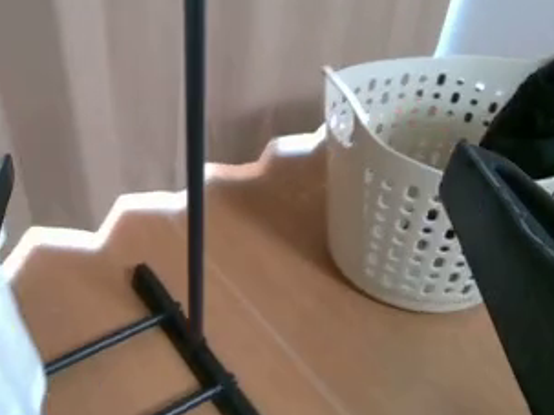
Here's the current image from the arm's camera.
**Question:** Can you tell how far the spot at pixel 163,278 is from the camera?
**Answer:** approximately 42.9 inches

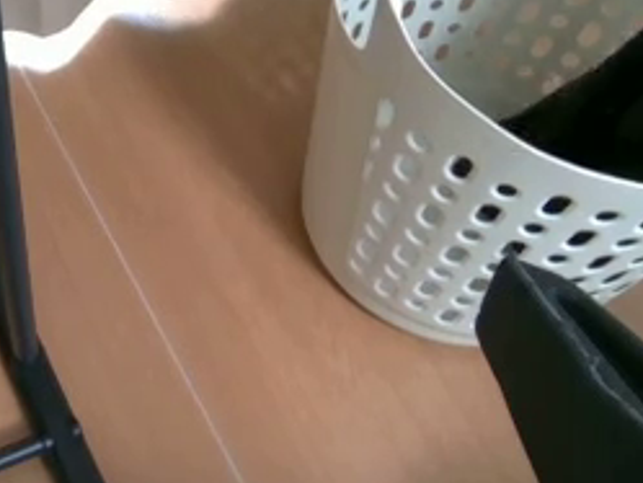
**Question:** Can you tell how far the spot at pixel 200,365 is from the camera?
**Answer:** approximately 31.8 inches

